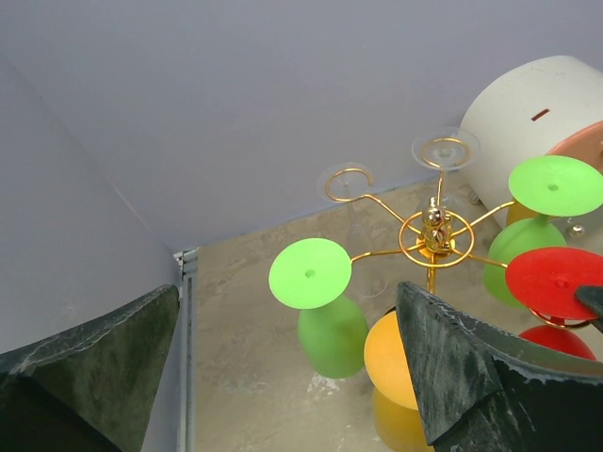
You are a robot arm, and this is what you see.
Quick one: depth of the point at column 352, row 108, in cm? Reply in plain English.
The point at column 352, row 108 sits 64.2 cm from the camera.
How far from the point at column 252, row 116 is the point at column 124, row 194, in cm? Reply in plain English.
A string stretched from the point at column 124, row 194 to the point at column 252, row 116 would measure 28.4 cm.
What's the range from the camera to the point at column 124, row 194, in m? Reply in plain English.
The point at column 124, row 194 sits 0.678 m from the camera.
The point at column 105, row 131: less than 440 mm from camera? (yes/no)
No.
